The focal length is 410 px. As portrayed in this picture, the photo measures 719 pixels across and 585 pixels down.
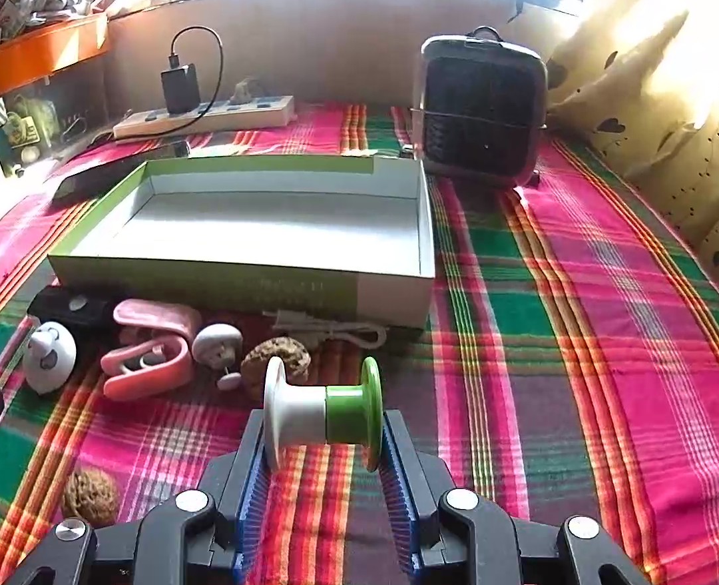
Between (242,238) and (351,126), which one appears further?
(351,126)

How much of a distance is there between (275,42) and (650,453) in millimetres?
674

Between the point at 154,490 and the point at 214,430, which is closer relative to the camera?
the point at 154,490

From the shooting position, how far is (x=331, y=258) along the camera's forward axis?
26.3 cm

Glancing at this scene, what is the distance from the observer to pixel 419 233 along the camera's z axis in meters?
0.28

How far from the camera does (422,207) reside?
0.900 feet

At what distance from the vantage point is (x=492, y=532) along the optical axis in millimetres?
63

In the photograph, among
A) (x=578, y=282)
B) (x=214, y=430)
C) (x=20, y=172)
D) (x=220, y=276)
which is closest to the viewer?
(x=214, y=430)

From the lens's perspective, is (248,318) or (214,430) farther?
(248,318)

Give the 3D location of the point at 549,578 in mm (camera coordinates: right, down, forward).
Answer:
(38, 53, 58)

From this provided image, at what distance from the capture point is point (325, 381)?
192 millimetres

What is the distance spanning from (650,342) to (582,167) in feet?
0.99

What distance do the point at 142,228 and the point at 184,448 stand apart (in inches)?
8.00

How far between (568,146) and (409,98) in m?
0.25

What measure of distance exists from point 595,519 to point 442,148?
30.6cm

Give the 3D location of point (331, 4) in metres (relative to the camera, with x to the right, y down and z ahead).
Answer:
(-0.031, -0.436, 0.508)

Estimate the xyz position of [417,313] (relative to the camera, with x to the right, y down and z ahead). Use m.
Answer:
(0.031, 0.011, 0.213)

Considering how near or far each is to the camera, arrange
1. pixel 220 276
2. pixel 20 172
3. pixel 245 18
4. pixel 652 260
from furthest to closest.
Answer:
pixel 245 18
pixel 20 172
pixel 652 260
pixel 220 276

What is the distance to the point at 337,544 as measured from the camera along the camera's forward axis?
13.3 centimetres

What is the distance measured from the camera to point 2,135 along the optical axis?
467 mm

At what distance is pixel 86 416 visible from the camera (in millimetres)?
166

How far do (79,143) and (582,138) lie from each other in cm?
79.8

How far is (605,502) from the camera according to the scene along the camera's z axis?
0.14m
